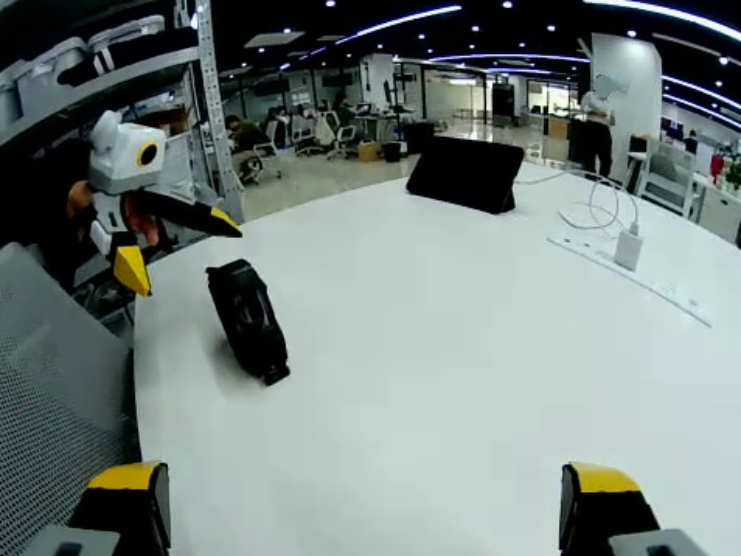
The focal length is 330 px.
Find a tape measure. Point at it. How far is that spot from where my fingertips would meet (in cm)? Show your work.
Where the fingertips would meet: at (364, 465), depth ≈ 12.5 cm
Tape measure: at (247, 322), depth ≈ 26.0 cm
Forward = object depth − fingertip depth = 26.0 − 12.5 = 13.5 cm
Right of the fingertips ≈ -9.1 cm
Down from the fingertips ≈ -5.6 cm
Straight-line distance = √(forward² + right² + down²) = √(13.5² + (-9.1)² + (-5.6)²) = 17.2 cm
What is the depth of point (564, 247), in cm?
42.6
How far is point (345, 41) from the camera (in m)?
4.460
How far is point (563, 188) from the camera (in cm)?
69.0
